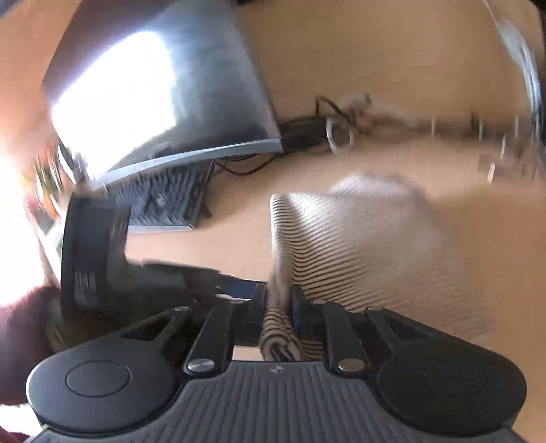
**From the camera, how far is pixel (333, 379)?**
around 2.0 inches

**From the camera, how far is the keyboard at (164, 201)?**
around 16.2 inches

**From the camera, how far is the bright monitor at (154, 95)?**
around 11.6 inches

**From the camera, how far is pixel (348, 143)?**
around 15.3 inches

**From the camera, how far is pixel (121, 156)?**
around 16.4 inches

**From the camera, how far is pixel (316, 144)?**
around 16.4 inches

